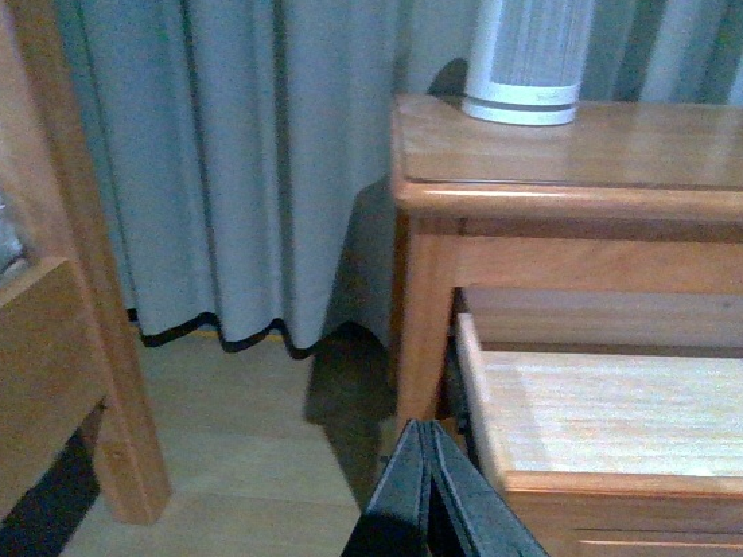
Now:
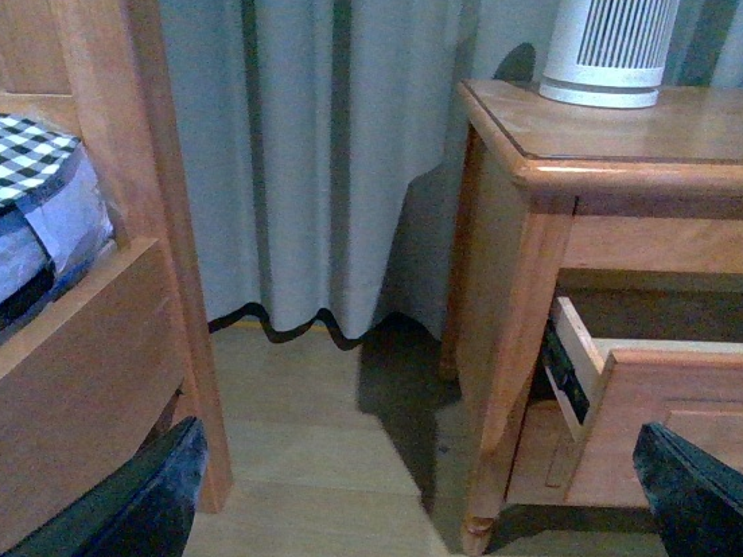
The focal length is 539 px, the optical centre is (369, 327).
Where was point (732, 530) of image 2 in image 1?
on the gripper
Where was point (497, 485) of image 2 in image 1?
hidden
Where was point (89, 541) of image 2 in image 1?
on the gripper
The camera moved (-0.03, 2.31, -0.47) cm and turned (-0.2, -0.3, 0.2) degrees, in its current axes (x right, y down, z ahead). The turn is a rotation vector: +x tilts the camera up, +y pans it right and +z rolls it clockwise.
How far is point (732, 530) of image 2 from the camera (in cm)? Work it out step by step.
Match in image 1: it moves with the camera, so can't triangulate
Depth ≈ 7.7 cm
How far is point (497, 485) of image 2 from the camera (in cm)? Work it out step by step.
Match in image 1: hidden, so can't triangulate
Depth ≈ 57.6 cm
